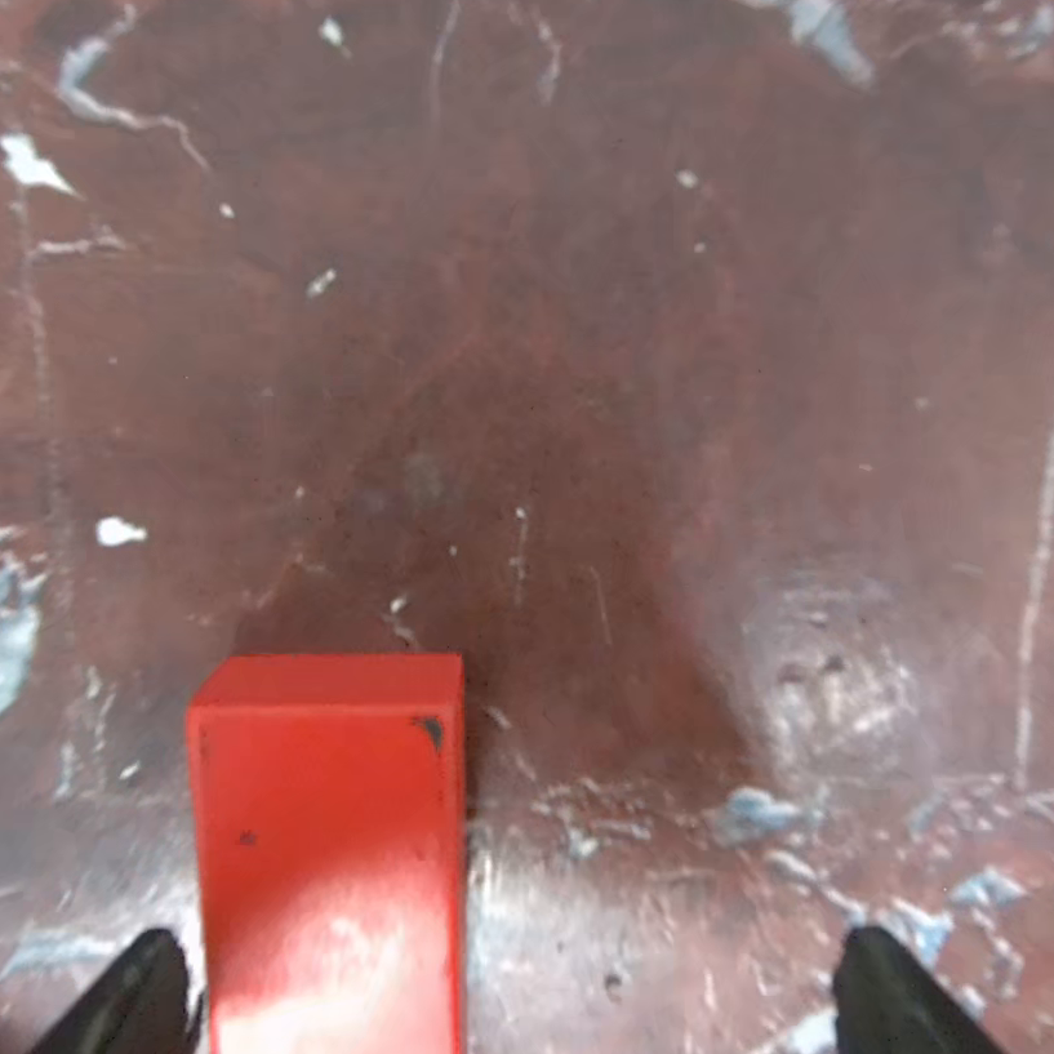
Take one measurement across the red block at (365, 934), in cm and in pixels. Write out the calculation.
Actual span ≈ 2.9 cm
Opposite edges: (203, 937), (460, 933)
Apparent span = √((460 - 203)² + (937 - 933)²) = 257 px
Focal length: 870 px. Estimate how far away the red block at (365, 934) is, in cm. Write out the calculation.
Distance = focal length × actual span / apparent span = 870 × 2.9 / 257 = 9.8 cm
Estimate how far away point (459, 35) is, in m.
0.10
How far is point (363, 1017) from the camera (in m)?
0.10
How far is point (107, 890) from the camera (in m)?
0.11
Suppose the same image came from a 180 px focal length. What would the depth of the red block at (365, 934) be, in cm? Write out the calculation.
Distance = focal length × actual span / apparent span = 180 × 2.9 / 257 = 2.0 cm
